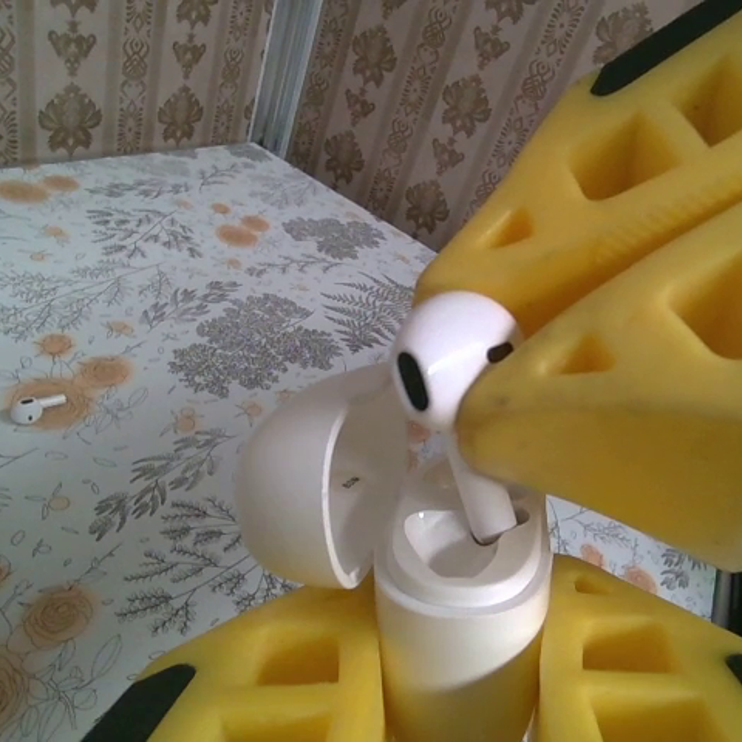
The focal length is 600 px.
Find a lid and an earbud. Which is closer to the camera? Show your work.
Lid: pixel (323, 464), depth ≈ 6.2 cm
Earbud: pixel (28, 408), depth ≈ 34.1 cm
Depths: 6.2 < 34.1
Answer: lid
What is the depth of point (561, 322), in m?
0.06
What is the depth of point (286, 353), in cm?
48.8
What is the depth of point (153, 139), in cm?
71.1
